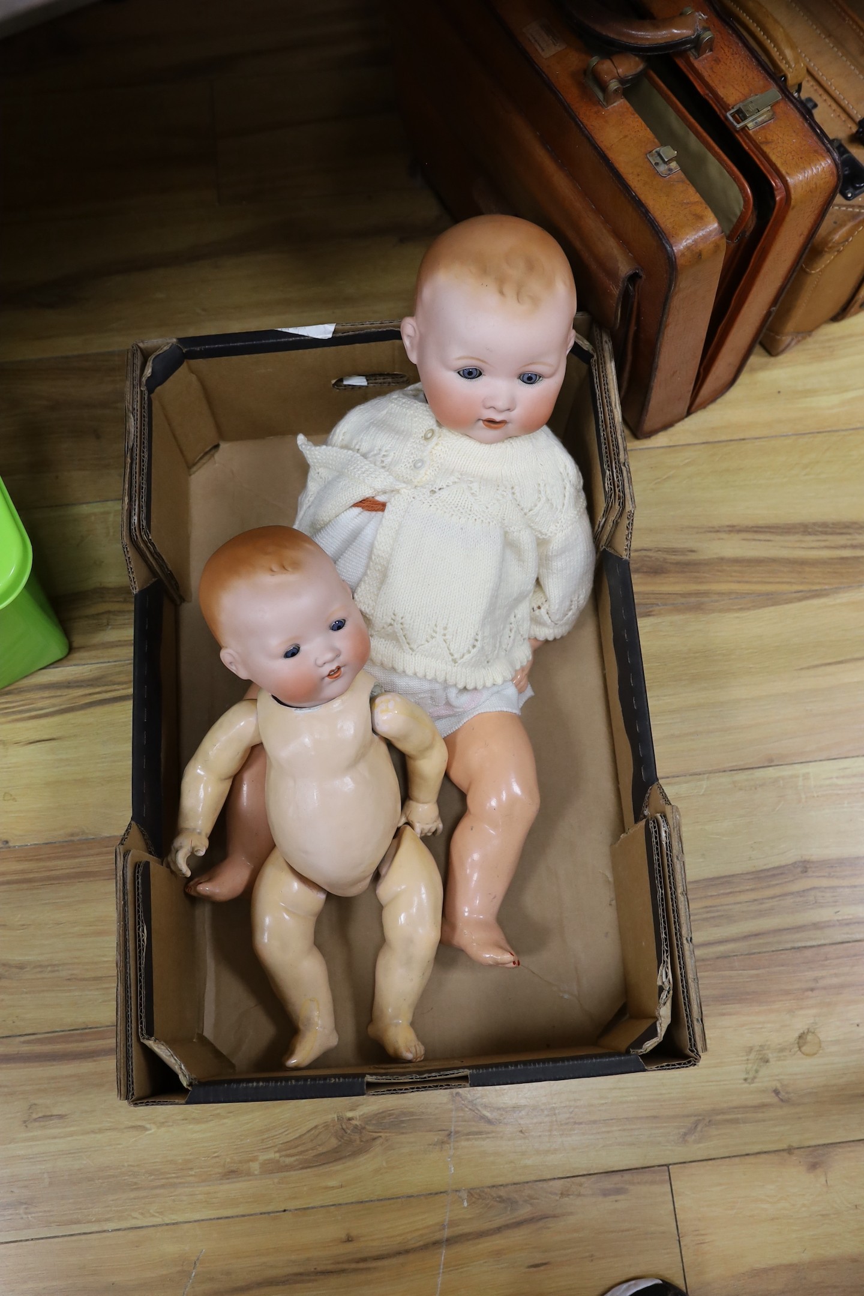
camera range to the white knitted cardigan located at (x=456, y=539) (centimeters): 105.4
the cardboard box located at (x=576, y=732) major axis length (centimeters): 59.3
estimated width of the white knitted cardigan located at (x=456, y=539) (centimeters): 21.5
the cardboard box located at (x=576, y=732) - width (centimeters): 41.7
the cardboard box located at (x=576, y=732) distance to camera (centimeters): 116.6
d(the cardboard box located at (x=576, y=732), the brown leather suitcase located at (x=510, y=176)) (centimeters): 43.2
